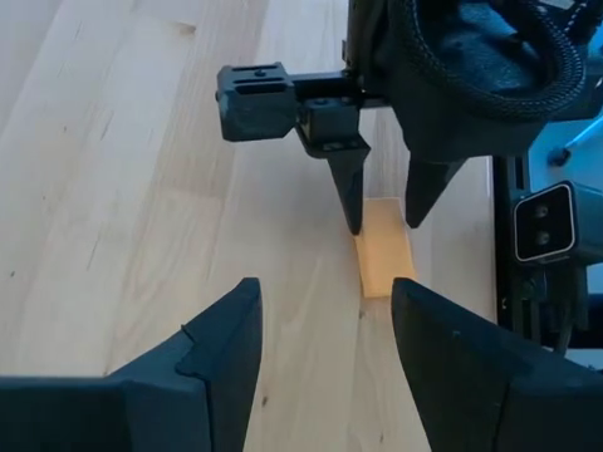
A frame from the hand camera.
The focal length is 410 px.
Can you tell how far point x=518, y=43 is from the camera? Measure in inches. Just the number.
5.6

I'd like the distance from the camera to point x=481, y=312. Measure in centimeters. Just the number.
27.3

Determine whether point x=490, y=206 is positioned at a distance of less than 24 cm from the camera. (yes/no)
No.

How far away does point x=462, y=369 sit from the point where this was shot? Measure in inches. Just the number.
2.8

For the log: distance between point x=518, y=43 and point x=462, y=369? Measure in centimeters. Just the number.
12.3

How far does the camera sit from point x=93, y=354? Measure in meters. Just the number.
0.213

